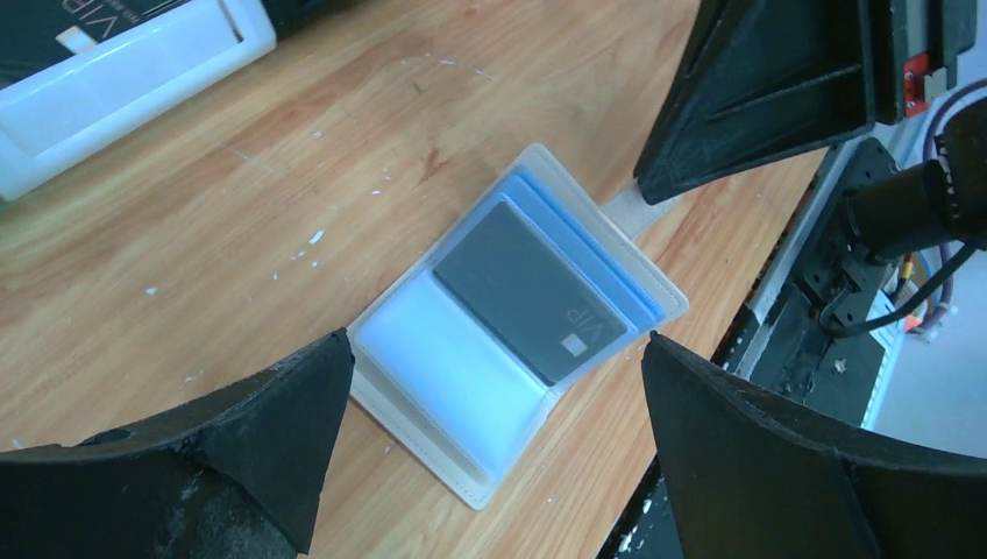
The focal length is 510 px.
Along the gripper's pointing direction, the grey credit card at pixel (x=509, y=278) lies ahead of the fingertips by 6.9 centimetres.
